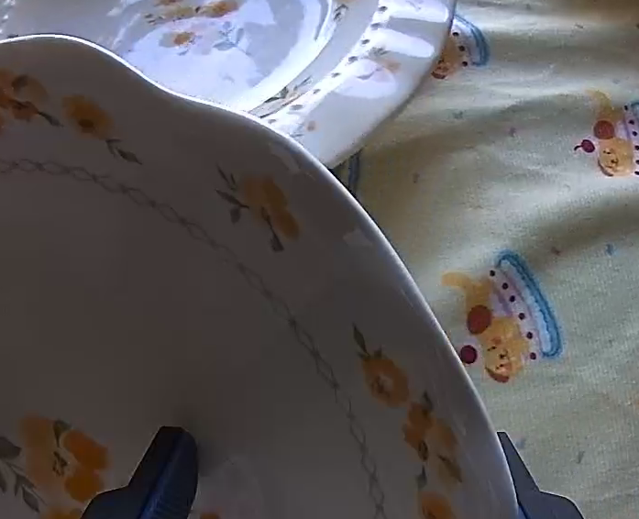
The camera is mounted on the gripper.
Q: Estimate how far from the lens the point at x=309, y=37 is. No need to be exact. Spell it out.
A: two hundred five millimetres
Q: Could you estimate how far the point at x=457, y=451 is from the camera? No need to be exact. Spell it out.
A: eighty-five millimetres
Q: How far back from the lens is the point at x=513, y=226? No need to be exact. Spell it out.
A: one hundred seventy-nine millimetres
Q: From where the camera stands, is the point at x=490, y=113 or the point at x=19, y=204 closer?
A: the point at x=19, y=204
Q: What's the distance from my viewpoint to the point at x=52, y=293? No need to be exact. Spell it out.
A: one hundred twenty-one millimetres
